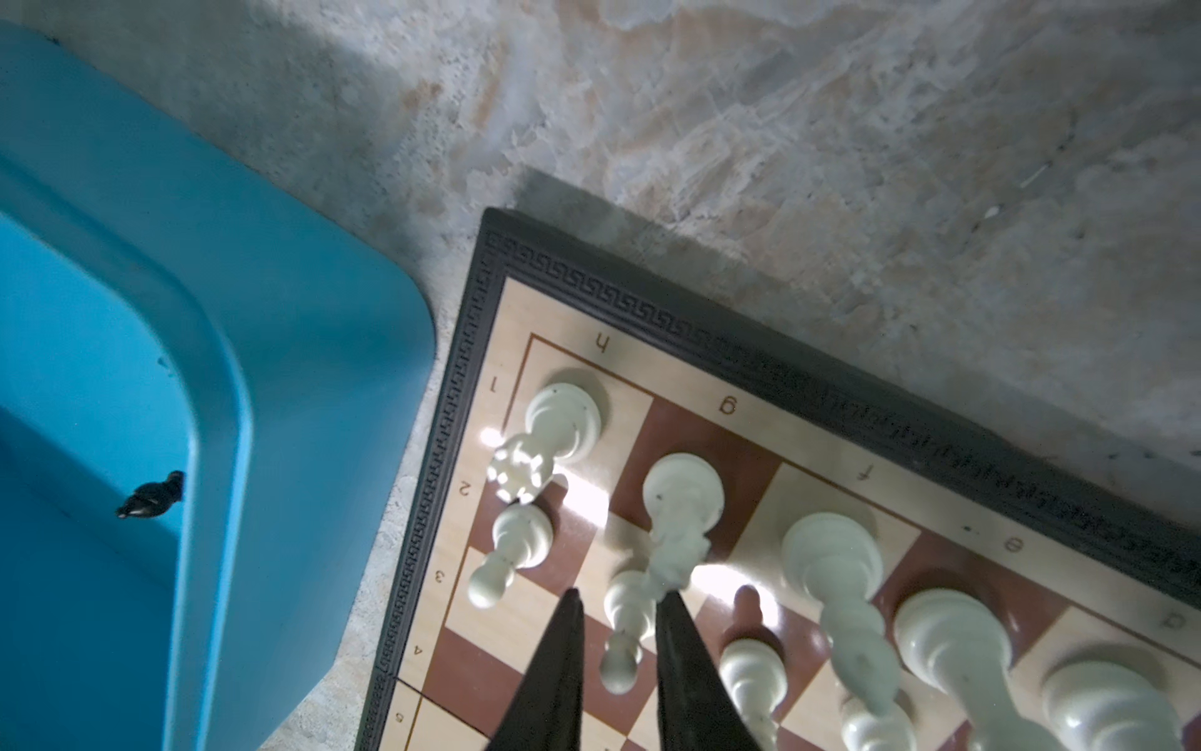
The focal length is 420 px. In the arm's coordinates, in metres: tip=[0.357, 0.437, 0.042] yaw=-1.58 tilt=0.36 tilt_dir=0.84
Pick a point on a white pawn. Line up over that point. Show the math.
White pawn: at (627, 611)
Where the gripper would land: (623, 579)
Gap right in the image ≈ 0.001 m
Gap up in the image ≈ -0.007 m
Image right, in the arm's axes = (cos(yaw), sin(yaw)) = (cos(-1.58), sin(-1.58)) = (-0.009, -1.000)
Image up, in the arm's axes = (-sin(yaw), cos(yaw)) = (1.000, -0.009)
Move = gap right · image right + gap up · image up = 0.001 · (-0.009, -1.000) + (-0.007) · (1.000, -0.009) = (-0.007, -0.001) m
Goal = tip + move = (0.357, 0.437) + (-0.007, -0.001) = (0.350, 0.436) m
Distance to move = √((-0.007)² + (-0.001)²) = 0.007 m
Lined up already (within 0.02 m)? 0.007 < 0.02, so yes
